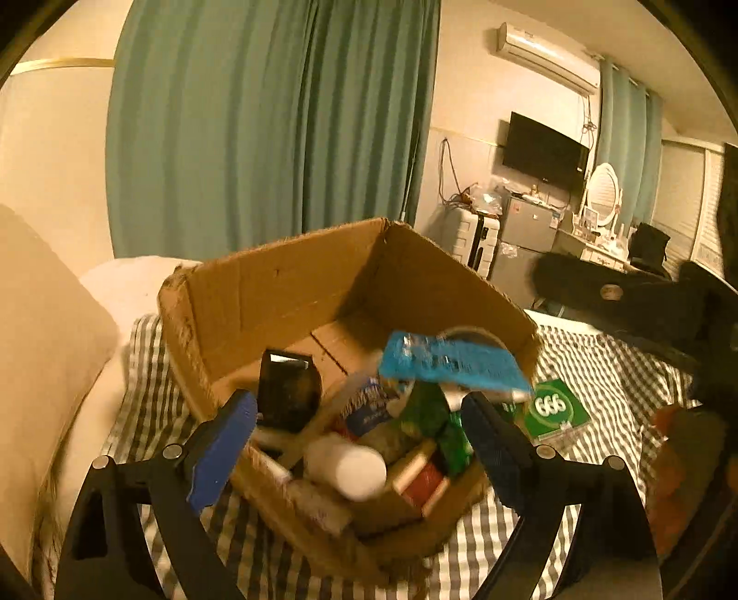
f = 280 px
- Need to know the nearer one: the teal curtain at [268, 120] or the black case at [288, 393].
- The black case sits closer.
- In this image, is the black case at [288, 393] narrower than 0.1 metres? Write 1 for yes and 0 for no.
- 1
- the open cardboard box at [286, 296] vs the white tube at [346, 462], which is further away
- It's the open cardboard box.
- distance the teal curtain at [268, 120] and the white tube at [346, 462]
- 1.790 metres
